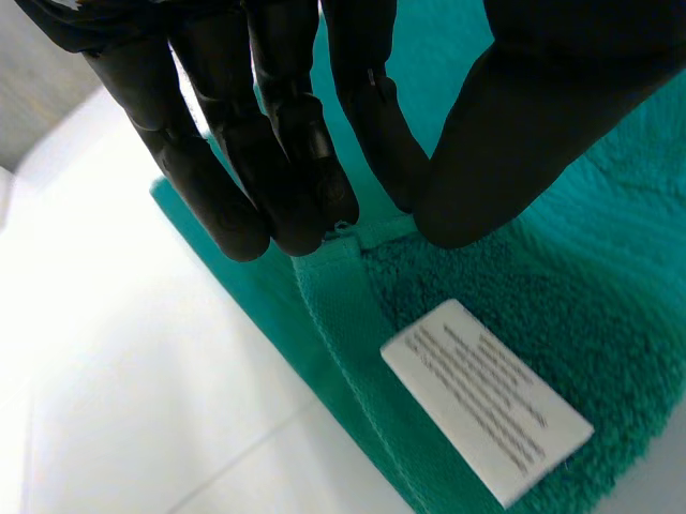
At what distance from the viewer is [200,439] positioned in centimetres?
17.3

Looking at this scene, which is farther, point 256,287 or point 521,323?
point 256,287

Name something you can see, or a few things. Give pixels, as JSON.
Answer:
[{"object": "white rectangular care label", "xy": [488, 399]}]

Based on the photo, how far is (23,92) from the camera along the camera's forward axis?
0.502m

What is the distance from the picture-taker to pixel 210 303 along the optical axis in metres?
0.213

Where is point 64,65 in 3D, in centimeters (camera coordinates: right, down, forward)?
(-33.4, -23.4, 49.9)

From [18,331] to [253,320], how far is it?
0.220 metres

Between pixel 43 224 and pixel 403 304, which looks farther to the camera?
pixel 43 224

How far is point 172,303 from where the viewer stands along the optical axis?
0.747 ft

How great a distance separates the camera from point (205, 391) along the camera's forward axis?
0.607ft

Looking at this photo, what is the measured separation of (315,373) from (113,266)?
0.614ft

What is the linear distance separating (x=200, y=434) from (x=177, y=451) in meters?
0.013

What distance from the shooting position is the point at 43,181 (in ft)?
1.476

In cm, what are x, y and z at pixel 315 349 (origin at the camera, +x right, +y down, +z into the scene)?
(-1.1, 3.6, 17.0)

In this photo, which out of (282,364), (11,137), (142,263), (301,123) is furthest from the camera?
(11,137)

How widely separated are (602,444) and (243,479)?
4.68 inches

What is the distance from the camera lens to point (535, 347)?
13.4 centimetres

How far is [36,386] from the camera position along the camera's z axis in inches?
9.88
